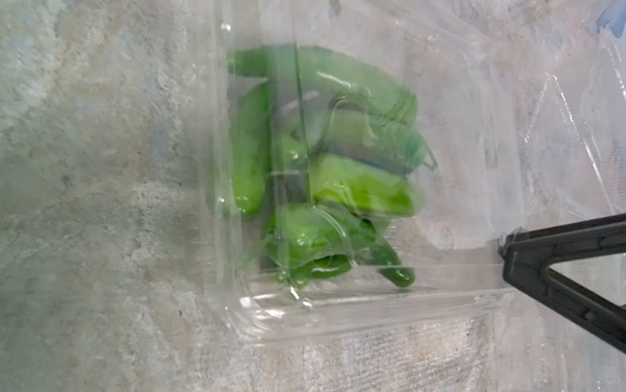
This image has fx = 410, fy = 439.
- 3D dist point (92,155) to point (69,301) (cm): 5.0
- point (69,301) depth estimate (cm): 12.8
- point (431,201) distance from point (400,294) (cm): 7.2
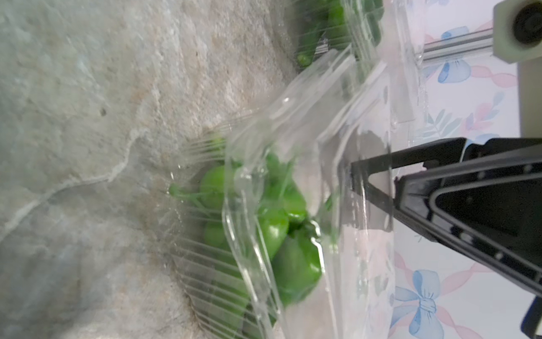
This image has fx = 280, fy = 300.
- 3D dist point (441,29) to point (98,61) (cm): 84.4
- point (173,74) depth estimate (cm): 12.6
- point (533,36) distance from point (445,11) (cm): 64.9
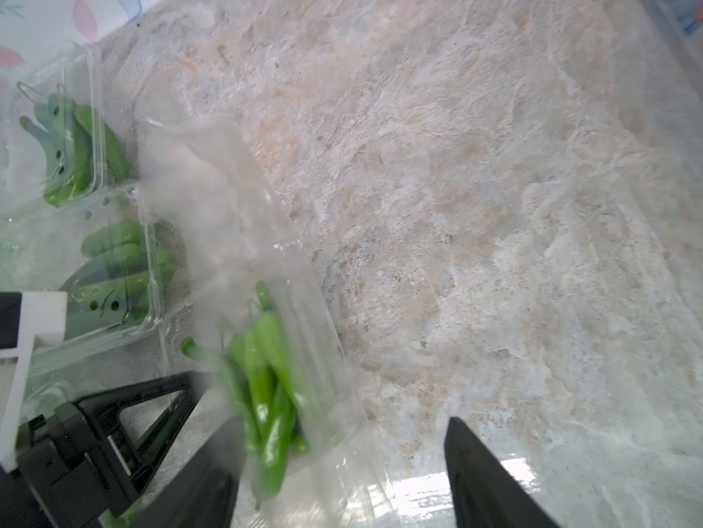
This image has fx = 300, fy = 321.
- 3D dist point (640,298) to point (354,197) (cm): 23.5
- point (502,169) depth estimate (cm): 25.1
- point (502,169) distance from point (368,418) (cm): 22.5
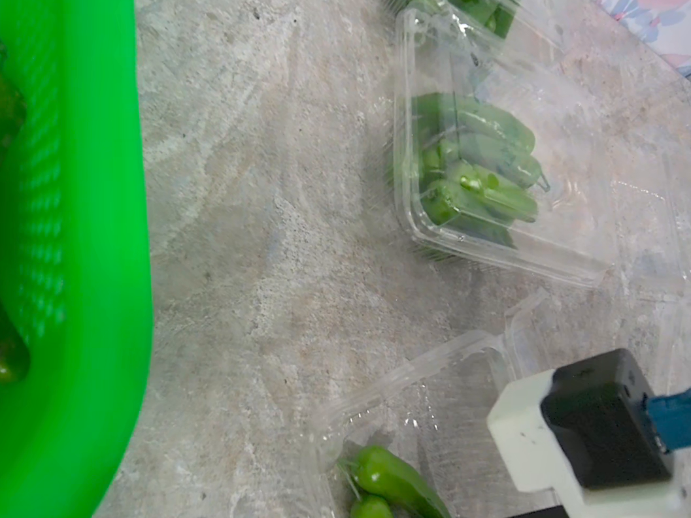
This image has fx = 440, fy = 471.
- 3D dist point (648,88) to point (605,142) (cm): 17.5
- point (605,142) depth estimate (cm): 47.5
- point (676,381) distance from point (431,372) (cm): 33.2
